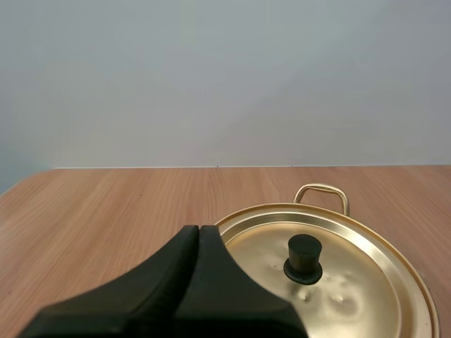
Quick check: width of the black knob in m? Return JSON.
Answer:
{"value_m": 0.02}
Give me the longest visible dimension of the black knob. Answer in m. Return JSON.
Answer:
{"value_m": 0.03}
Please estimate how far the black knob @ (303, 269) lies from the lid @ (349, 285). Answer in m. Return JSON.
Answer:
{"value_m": 0.04}
